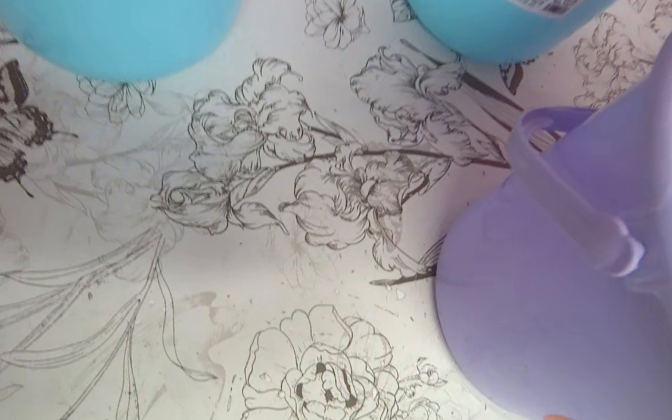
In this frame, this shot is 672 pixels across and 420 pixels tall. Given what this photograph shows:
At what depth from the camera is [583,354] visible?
6.73 inches

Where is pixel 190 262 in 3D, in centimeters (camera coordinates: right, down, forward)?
(-9.6, 3.3, 25.3)

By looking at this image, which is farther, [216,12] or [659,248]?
[216,12]

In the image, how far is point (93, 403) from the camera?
21.4 centimetres

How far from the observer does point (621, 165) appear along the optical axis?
15.0 centimetres

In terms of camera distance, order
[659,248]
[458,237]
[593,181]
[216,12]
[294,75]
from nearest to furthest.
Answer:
[659,248] → [593,181] → [216,12] → [458,237] → [294,75]

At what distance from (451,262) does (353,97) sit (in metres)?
0.142

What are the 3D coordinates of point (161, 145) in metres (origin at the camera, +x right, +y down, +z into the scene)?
(-0.121, -0.041, 0.270)

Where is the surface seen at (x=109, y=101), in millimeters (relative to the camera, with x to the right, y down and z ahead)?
(-155, -69, 268)

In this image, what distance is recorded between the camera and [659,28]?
1.505 ft

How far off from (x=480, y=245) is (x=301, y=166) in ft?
0.434

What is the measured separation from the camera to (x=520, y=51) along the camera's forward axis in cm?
34.7

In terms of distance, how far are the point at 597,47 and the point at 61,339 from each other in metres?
0.508

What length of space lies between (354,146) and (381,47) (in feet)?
0.296

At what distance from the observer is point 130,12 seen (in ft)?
0.661

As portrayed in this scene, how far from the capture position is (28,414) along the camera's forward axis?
8.00 inches

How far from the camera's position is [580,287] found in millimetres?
165

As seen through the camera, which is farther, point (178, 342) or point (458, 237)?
point (458, 237)

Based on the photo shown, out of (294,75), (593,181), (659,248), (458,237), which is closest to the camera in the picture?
(659,248)

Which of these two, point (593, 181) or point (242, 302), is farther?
point (242, 302)

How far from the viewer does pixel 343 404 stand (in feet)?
0.839

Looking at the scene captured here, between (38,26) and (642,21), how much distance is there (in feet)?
1.759

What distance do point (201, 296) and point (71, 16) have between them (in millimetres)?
158
